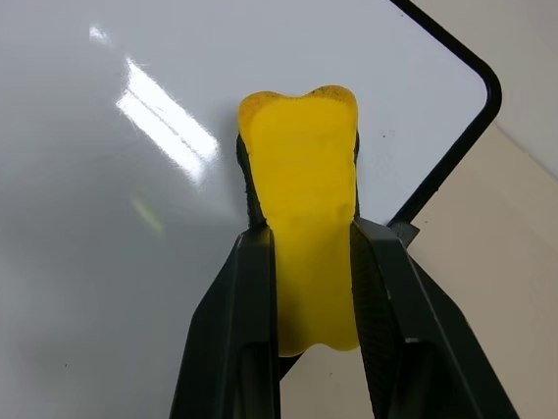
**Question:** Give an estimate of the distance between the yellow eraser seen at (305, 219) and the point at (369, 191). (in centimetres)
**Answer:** 3.4 cm.

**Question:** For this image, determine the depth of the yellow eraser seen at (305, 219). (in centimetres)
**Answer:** 9.9 cm.

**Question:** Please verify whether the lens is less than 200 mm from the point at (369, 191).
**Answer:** Yes.

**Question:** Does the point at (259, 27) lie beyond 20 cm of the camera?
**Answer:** No.

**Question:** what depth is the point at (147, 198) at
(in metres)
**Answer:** 0.117 m.

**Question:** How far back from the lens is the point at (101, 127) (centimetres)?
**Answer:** 11.7 cm.

